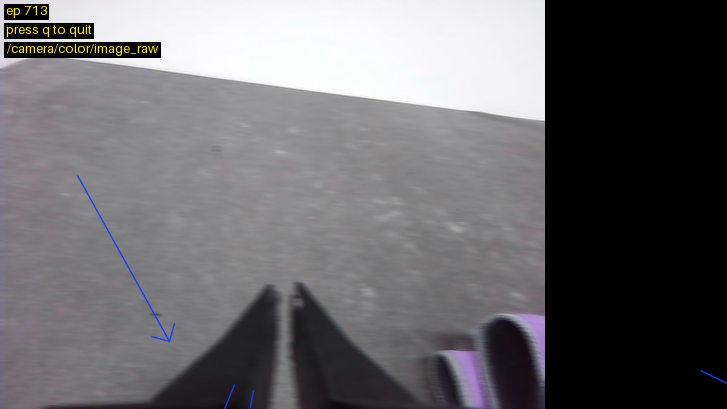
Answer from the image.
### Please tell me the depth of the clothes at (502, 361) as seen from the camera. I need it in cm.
23 cm

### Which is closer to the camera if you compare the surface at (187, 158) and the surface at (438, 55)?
the surface at (187, 158)

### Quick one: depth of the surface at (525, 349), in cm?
23 cm

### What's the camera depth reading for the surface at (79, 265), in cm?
28 cm

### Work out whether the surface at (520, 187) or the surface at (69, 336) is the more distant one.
the surface at (520, 187)

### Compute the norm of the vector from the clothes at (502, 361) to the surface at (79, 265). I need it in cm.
28 cm

